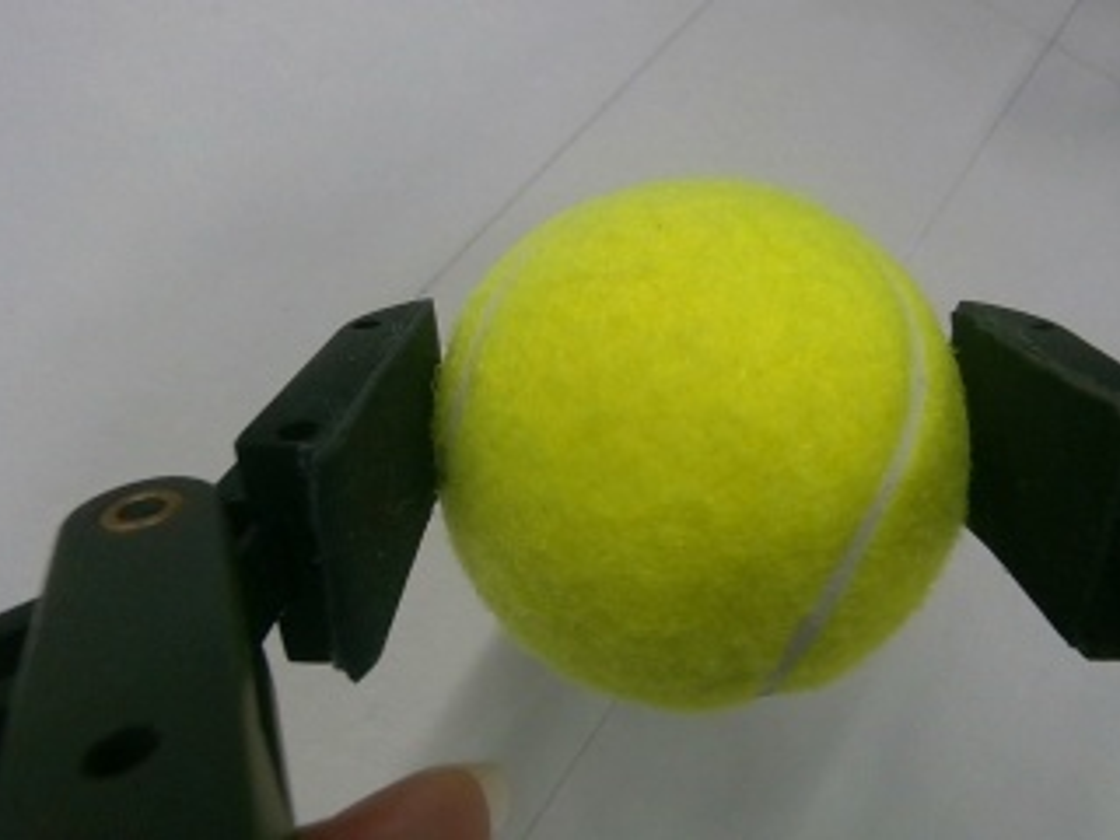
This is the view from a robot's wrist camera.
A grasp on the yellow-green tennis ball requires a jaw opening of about 2.7 inches.
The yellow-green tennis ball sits 3.3 inches from the camera.
